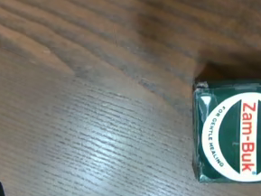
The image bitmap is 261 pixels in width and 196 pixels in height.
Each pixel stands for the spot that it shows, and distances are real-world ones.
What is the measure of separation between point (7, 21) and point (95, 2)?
64 millimetres

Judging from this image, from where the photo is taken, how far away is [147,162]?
0.213m

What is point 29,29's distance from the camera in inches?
8.13

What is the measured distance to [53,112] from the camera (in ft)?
0.709

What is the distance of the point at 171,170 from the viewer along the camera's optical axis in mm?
211

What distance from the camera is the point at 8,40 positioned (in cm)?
21.0

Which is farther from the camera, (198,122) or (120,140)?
(120,140)

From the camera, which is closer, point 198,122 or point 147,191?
point 198,122

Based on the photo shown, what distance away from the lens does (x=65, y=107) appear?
0.702 ft

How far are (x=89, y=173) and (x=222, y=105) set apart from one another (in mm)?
112

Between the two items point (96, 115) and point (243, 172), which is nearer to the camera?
point (243, 172)

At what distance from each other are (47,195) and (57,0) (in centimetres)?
14.6

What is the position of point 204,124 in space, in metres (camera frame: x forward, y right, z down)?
(0.174, 0.045, 0.016)

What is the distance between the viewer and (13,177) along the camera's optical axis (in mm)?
232

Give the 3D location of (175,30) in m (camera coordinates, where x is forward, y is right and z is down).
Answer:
(0.191, 0.030, -0.044)

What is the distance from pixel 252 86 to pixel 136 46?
0.256ft

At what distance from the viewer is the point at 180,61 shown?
0.195 metres
